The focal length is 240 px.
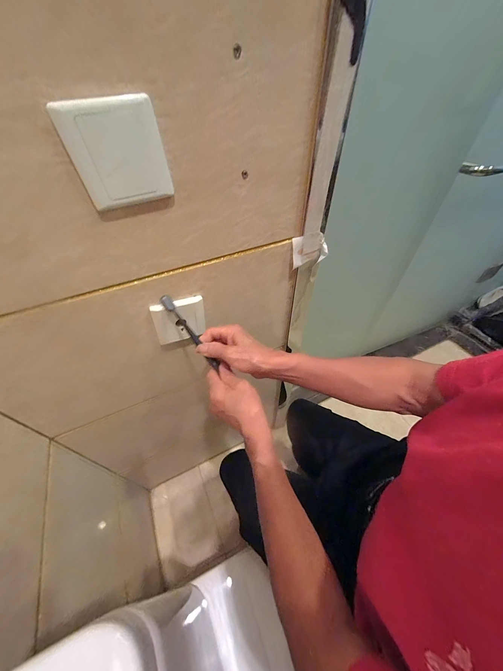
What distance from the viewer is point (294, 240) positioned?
40.0cm

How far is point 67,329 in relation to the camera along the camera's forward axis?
339mm

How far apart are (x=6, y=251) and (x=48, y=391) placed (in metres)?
0.244

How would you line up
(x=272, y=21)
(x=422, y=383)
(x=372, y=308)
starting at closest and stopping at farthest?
(x=272, y=21), (x=422, y=383), (x=372, y=308)

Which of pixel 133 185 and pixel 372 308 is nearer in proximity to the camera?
pixel 133 185

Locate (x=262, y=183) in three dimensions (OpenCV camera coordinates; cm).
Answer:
(1.5, -19.9, 32.1)

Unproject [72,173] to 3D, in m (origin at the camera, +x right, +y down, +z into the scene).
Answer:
(-0.170, -0.154, 0.232)

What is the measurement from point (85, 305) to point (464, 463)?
17.84 inches

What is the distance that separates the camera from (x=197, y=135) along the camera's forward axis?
257 millimetres

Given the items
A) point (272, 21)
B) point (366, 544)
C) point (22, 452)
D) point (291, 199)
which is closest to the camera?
point (272, 21)

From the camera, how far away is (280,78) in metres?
0.254

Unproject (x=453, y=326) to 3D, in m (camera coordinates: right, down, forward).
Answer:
(0.982, -0.045, 1.190)

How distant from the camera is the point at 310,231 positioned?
39.4 cm

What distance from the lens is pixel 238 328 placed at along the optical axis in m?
0.368

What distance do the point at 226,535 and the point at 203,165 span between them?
983 mm

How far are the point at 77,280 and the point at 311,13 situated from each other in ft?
1.187

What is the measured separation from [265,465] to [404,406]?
0.679ft

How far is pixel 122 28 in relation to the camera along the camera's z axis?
191mm

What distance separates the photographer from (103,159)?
0.743ft

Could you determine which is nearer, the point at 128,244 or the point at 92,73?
the point at 92,73

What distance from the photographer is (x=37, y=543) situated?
367mm

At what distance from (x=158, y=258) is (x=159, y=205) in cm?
6.8

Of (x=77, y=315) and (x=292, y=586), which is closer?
(x=292, y=586)
